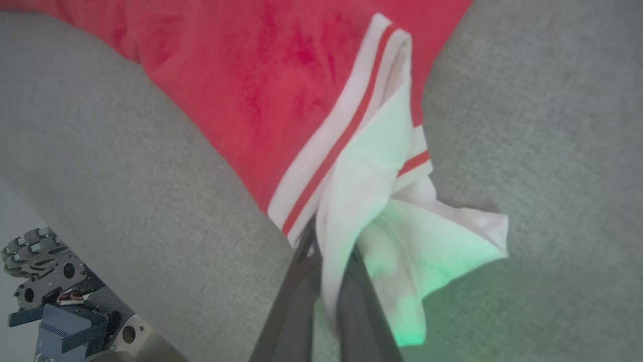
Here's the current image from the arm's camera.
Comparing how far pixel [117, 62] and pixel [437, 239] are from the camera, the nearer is pixel [437, 239].
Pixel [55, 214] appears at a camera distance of 6.2 in.
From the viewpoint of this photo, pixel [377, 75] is 4.0 in away.
